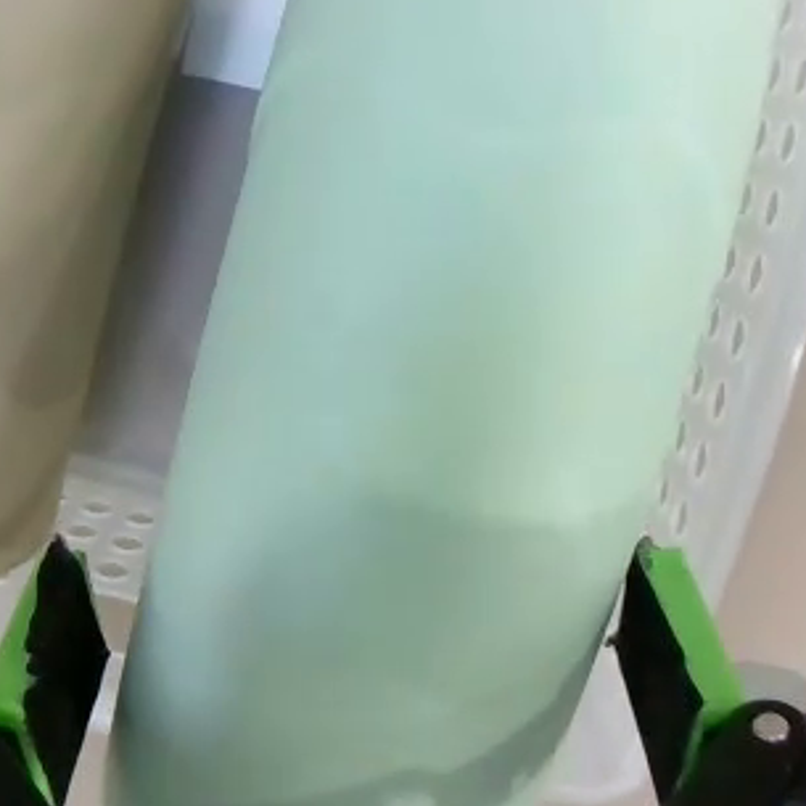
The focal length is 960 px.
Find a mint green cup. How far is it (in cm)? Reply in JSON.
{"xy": [511, 112], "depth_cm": 11.0}
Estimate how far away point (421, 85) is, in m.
0.113
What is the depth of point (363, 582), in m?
0.113
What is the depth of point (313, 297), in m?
0.117
